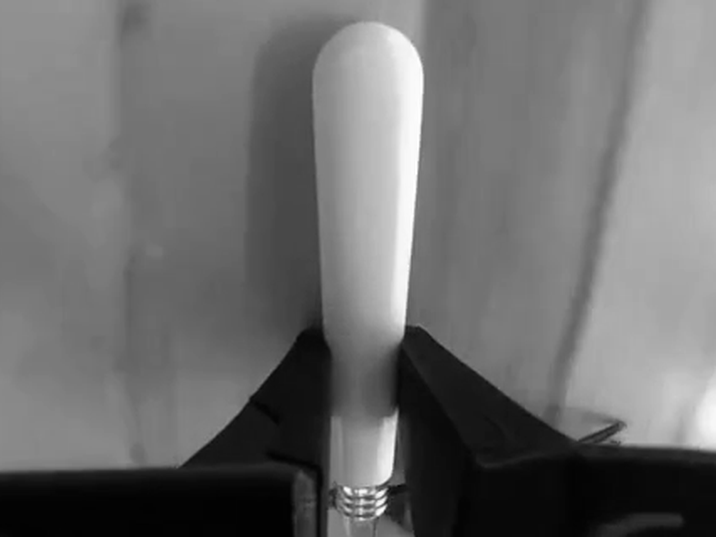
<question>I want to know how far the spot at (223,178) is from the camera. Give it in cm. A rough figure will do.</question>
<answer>roughly 9 centimeters</answer>
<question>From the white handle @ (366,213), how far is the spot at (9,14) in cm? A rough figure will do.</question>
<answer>roughly 6 centimeters</answer>
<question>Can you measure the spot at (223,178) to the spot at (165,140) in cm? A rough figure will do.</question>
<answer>roughly 1 centimeter</answer>
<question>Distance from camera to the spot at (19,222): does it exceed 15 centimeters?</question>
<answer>no</answer>
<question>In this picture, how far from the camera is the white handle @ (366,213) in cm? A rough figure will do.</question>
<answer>roughly 9 centimeters</answer>
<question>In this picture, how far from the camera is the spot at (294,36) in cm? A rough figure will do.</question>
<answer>roughly 9 centimeters</answer>
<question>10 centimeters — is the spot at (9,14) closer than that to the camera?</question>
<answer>yes</answer>
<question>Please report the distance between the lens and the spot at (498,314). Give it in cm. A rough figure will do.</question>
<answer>roughly 12 centimeters</answer>
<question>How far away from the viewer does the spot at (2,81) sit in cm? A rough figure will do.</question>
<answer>roughly 8 centimeters</answer>
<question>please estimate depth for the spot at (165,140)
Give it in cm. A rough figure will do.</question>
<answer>roughly 9 centimeters</answer>
